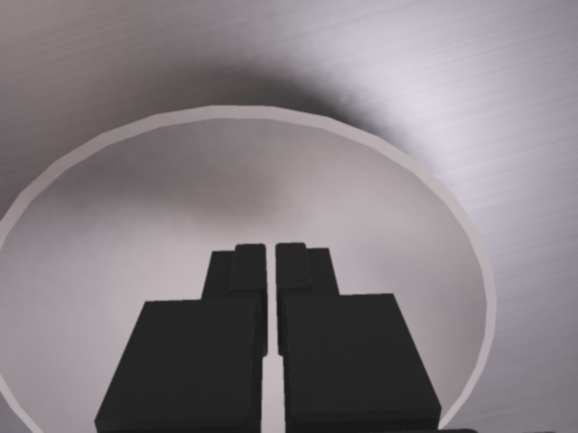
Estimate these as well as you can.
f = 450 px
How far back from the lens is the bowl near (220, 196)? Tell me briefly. It's 14.7 centimeters away.
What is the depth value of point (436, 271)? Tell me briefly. Close to 14.7 centimeters.
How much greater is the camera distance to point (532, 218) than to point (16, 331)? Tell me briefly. Around 2.3 centimeters, I think.
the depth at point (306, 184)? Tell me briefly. Somewhere near 14.2 centimeters.
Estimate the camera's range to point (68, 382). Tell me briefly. Estimated at 15.7 centimeters.
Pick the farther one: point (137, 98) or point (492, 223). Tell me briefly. That would be point (492, 223).
